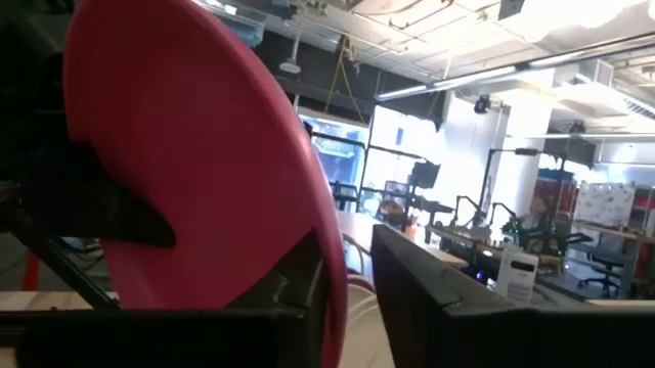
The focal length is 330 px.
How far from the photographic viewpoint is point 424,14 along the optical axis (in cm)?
361.5

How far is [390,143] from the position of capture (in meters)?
5.012

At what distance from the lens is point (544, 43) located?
3602mm

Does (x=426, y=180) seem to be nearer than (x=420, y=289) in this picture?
No

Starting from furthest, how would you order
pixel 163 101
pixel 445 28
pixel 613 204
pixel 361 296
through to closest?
pixel 613 204, pixel 445 28, pixel 361 296, pixel 163 101

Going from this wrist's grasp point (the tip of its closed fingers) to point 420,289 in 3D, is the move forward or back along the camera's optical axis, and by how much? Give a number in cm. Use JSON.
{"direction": "back", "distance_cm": 4.5}

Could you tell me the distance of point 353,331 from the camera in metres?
0.381

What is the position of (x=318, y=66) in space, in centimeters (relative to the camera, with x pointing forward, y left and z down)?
(473.2, 9.1, -163.5)

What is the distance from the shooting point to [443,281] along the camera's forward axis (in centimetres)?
6.7

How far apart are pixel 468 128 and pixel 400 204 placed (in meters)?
1.657

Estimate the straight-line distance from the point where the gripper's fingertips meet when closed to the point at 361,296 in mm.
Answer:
358

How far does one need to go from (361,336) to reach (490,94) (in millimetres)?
5269

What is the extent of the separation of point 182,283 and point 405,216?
4102 mm

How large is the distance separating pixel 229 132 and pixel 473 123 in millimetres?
5281

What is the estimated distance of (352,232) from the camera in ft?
8.723

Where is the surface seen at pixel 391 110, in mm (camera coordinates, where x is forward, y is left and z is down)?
(5019, -1006, -1066)

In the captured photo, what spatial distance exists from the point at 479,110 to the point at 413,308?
17.690 ft

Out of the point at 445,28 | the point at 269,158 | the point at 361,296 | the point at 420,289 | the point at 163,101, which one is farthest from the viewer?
the point at 445,28

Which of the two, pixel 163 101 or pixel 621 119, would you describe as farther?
pixel 621 119

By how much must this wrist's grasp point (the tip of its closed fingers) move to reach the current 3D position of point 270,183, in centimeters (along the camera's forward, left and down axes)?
(1.7, 3.1, -1.8)

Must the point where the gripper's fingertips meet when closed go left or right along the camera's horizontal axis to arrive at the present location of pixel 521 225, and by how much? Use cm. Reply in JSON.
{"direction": "right", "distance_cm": 196.2}

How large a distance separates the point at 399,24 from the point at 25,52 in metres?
4.204

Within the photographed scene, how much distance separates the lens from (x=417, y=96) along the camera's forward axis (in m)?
5.033

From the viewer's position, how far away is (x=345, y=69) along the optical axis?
487.1 centimetres

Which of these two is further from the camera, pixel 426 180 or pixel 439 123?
pixel 439 123

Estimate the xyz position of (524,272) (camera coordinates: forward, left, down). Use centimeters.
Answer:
(169.3, -102.9, 47.2)

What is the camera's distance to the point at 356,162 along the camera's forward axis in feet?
16.236
